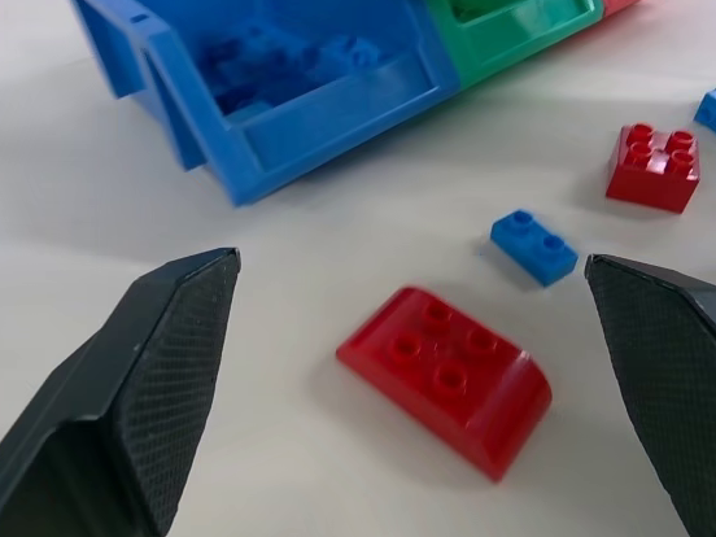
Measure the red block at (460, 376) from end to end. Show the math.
Actual size ≈ 6.0 cm
Edges: (377, 312), (530, 431)
Size in pixels = sqrt((530 - 377)^2 + (431 - 312)^2) = 194 px
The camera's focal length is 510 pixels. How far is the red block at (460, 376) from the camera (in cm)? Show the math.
Depth = focal length * actual size / size in pixels = 510 * 6.0 / 194 = 15.8 cm
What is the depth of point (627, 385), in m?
0.088
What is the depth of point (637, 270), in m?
0.087
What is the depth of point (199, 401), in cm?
7.9
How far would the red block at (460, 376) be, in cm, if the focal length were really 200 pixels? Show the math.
Depth = focal length * actual size / size in pixels = 200 * 6.0 / 194 = 6.2 cm
